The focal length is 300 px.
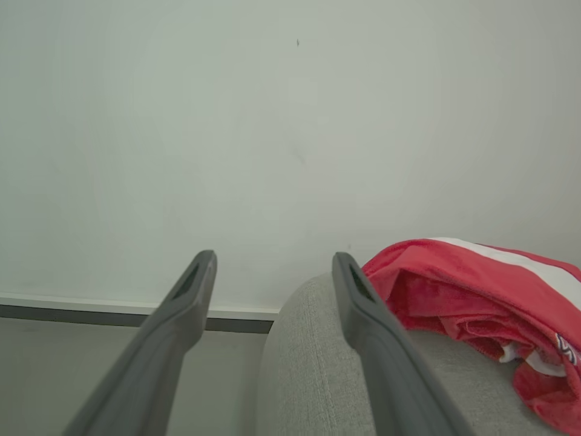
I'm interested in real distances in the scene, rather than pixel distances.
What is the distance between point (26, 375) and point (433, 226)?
2.806ft

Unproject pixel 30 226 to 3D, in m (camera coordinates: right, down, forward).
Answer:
(-0.511, 0.016, 0.543)

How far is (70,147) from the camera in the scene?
0.496m

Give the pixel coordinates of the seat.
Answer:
(315, 363)

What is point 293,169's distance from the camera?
21.39 inches

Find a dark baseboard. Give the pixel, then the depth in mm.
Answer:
(43, 313), 619 mm

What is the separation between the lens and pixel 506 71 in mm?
505

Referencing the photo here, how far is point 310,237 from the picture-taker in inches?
23.62

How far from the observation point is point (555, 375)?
19.1 centimetres

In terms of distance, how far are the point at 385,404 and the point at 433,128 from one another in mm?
558

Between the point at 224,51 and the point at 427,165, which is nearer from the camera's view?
the point at 224,51

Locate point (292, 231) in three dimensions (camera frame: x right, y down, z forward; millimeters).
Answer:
(0, 26, 591)

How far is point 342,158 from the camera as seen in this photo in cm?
54.2

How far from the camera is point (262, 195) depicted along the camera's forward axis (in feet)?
1.827

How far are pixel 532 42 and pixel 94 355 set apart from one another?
38.86 inches

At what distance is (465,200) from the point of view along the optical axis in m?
0.592

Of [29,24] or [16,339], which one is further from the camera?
[16,339]

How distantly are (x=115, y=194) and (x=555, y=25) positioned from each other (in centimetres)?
79.6

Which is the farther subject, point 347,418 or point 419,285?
point 419,285
